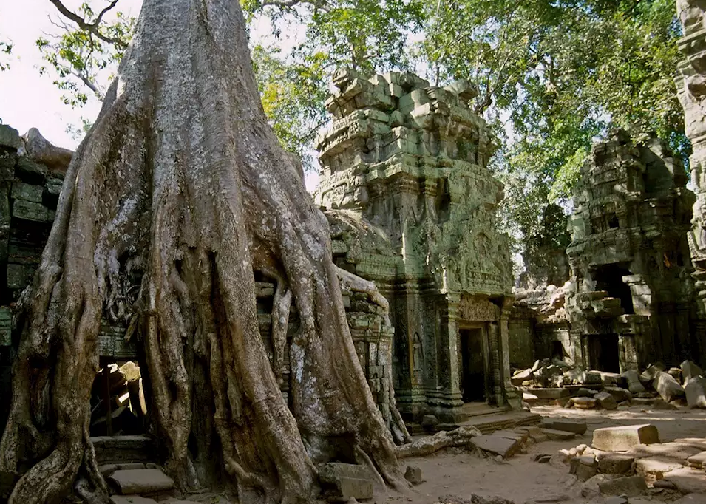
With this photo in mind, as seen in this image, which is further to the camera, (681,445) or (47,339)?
(681,445)

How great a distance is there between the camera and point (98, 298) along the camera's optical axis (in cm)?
475

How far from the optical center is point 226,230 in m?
5.11

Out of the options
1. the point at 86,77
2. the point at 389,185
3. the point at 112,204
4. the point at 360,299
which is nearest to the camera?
the point at 112,204

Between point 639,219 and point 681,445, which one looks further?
point 639,219

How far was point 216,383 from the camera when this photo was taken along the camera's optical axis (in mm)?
4779

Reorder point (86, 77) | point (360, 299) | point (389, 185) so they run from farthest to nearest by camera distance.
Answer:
point (86, 77) → point (389, 185) → point (360, 299)

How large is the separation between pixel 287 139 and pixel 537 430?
32.6 ft

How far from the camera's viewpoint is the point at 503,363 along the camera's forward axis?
32.3 ft

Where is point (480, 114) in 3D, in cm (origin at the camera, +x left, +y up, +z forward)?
(-359, 387, 1580)

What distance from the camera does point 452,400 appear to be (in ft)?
27.8

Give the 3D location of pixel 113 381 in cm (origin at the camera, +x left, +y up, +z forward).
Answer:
(321, -174, 743)

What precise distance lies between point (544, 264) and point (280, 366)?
705 inches

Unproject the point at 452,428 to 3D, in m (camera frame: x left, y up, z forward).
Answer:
(-1.45, -2.56, 8.11)

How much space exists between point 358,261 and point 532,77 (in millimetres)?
12047

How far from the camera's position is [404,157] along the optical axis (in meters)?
9.52

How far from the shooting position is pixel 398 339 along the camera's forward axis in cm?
898

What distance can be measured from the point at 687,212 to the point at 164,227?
46.7 ft

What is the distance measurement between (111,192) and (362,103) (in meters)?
5.73

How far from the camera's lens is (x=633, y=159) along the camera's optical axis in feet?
50.2

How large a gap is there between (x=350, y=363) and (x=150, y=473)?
1943 mm

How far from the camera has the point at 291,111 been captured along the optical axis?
15119 mm
